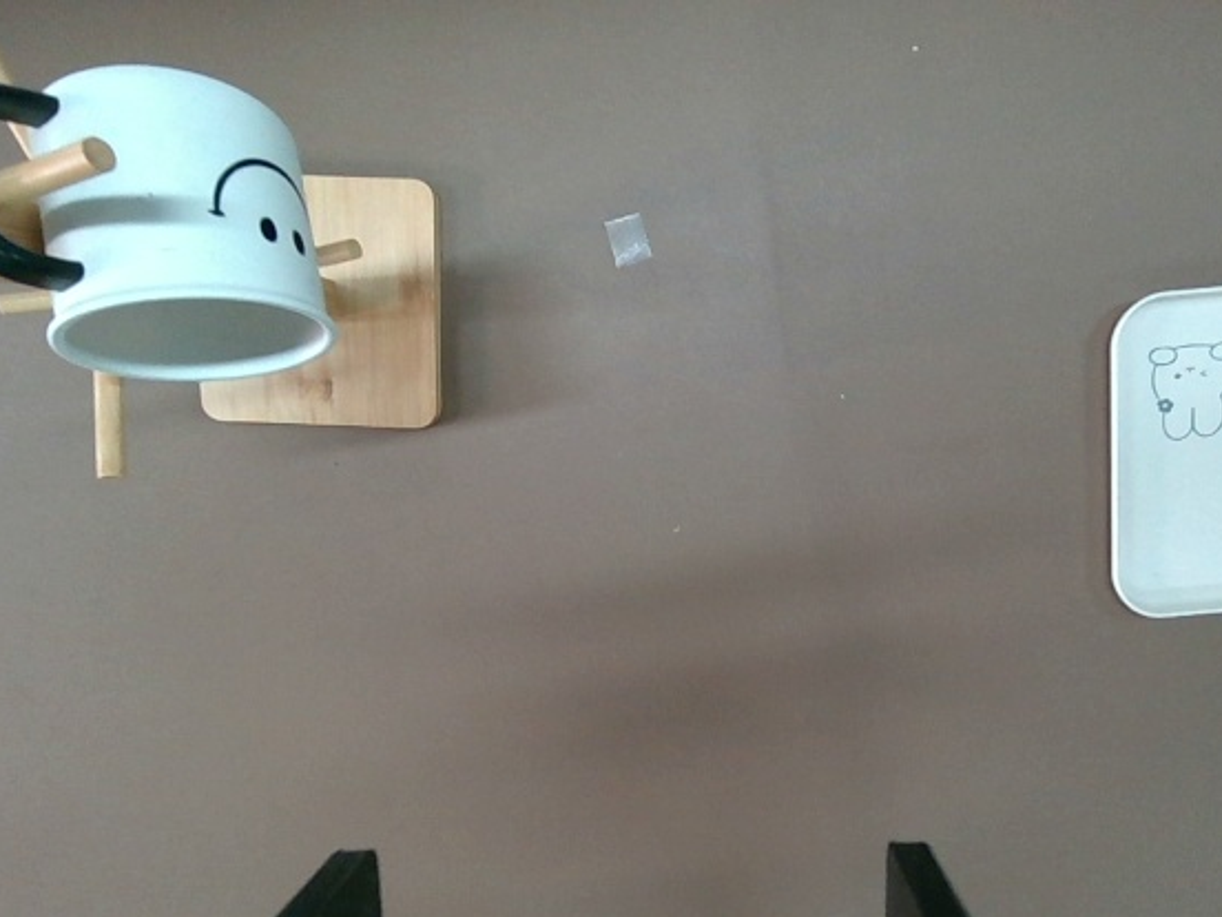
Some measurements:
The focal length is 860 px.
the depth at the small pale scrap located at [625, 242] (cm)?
About 56.1 cm
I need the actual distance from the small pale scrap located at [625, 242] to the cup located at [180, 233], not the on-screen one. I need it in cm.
About 31.6 cm
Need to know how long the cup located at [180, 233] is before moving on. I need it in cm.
About 12.0 cm
